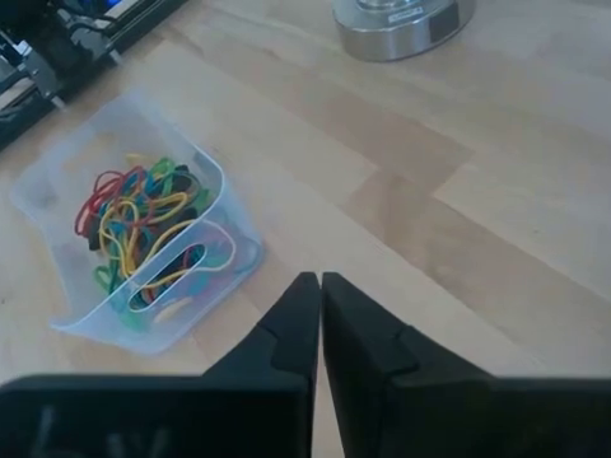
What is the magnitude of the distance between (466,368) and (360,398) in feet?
0.074

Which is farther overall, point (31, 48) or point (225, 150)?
point (31, 48)

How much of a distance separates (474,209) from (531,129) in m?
0.076

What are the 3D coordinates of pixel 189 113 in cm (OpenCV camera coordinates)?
(-13.0, -12.8, 45.2)

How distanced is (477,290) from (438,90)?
17.9cm

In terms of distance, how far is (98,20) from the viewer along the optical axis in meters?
0.610

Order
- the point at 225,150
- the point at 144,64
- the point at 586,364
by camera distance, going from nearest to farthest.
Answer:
the point at 586,364 < the point at 225,150 < the point at 144,64

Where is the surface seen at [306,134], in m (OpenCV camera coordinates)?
(0.000, -0.085, 0.370)

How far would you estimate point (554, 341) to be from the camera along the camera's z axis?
221mm

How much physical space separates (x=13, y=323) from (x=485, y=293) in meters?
0.394

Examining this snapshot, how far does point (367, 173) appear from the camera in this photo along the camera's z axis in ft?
1.058

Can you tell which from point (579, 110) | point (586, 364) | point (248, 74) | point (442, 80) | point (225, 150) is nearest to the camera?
point (586, 364)

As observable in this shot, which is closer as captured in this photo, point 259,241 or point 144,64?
point 259,241

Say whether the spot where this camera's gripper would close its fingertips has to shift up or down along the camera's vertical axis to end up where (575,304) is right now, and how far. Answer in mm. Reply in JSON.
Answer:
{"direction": "down", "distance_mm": 22}

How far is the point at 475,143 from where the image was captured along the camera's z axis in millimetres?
305

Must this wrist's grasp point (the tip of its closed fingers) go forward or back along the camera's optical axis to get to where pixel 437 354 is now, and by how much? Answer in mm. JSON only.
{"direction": "back", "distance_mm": 43}

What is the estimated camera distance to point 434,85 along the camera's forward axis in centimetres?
34.9

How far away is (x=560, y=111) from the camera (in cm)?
29.5

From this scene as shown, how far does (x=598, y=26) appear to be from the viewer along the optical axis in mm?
326

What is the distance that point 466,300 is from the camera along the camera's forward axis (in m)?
0.247

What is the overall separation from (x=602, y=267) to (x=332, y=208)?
0.167 metres

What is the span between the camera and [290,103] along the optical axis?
401mm

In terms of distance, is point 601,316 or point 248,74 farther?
point 248,74

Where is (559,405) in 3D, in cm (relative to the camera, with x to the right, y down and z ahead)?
(2.1, 1.5, 3.5)

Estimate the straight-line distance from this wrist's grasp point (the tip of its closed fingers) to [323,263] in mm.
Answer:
182

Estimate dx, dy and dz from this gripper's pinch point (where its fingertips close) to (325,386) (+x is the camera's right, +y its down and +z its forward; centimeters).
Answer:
(0.8, 7.5, 13.6)

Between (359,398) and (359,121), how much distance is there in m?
0.307
